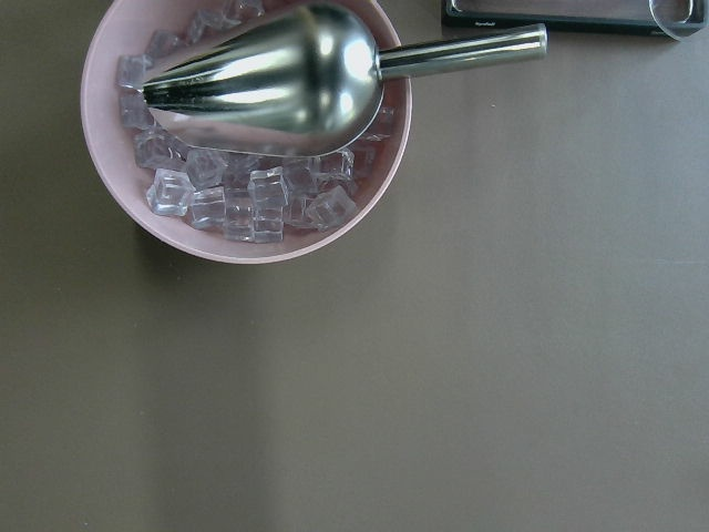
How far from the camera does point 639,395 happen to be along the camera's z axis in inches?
16.68

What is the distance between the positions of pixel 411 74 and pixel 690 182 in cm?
28.0

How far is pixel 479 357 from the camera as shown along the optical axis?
41.7 centimetres

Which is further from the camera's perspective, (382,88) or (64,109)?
(64,109)

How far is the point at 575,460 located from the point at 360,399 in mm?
184

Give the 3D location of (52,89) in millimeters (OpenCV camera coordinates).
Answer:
(-239, -138, 402)

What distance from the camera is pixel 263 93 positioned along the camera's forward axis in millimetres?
310

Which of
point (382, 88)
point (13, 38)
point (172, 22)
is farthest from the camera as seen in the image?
point (13, 38)

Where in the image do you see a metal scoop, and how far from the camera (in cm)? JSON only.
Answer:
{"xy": [267, 78], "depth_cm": 30.6}

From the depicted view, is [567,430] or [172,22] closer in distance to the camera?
[172,22]

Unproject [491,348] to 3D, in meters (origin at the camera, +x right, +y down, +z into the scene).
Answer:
(0.110, 0.069, 0.418)

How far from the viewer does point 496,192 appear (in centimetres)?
42.0

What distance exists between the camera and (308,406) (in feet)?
1.345

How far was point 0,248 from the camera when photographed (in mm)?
398

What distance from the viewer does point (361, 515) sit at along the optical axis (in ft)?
1.348

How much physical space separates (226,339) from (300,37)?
9.12 inches

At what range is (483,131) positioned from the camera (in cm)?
42.0

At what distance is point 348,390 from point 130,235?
212mm
